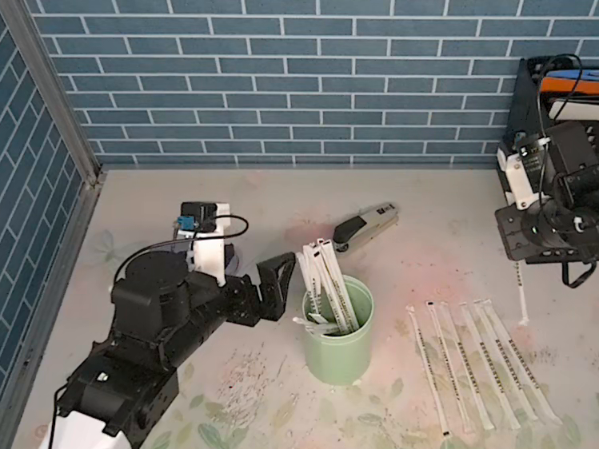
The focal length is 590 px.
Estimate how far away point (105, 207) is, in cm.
118.5
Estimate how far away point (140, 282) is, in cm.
53.7
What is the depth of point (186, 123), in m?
1.19
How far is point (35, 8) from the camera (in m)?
0.99
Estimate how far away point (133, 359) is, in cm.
56.4
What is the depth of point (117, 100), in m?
1.15
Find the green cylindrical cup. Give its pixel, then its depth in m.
(342, 358), 0.874 m
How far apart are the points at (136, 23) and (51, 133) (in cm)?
29.5
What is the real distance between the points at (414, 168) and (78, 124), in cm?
69.2
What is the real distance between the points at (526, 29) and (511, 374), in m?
0.59
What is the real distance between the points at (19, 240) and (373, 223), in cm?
62.3
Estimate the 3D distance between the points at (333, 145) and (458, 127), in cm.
25.9
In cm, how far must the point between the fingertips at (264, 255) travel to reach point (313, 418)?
30.9
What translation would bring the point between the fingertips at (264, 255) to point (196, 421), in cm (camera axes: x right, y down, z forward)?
-12.6, 26.3, 15.3
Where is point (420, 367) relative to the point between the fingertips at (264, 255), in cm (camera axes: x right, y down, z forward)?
22.2, 19.6, 21.1
